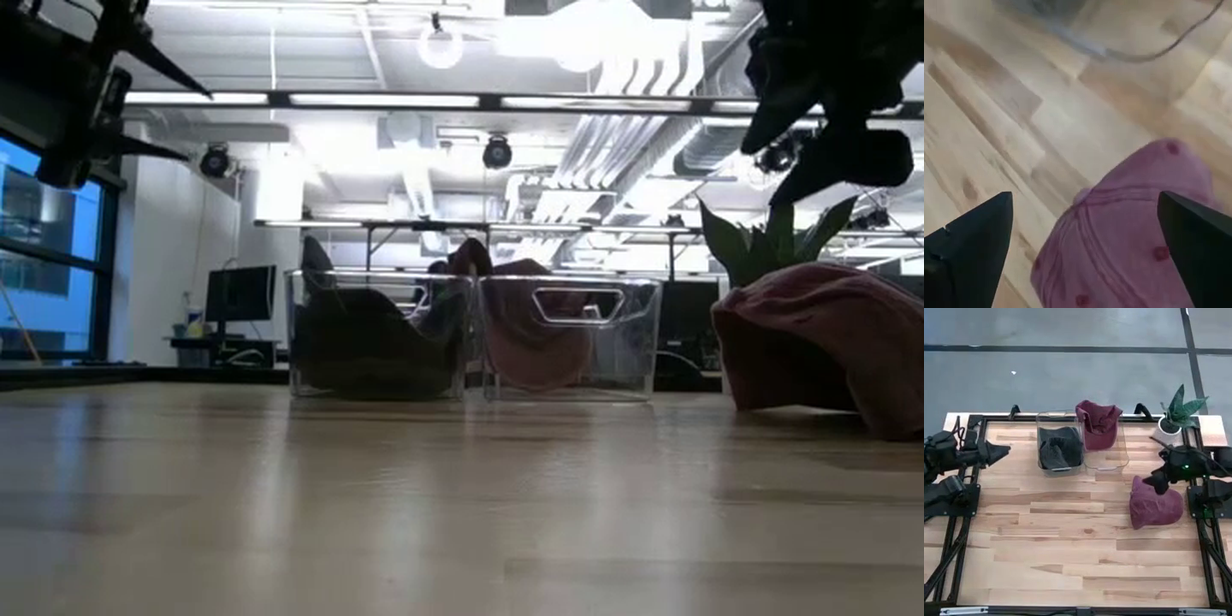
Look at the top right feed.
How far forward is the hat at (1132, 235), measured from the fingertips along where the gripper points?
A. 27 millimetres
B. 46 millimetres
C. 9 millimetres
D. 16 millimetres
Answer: B
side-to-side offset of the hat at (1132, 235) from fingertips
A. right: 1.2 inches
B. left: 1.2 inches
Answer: A
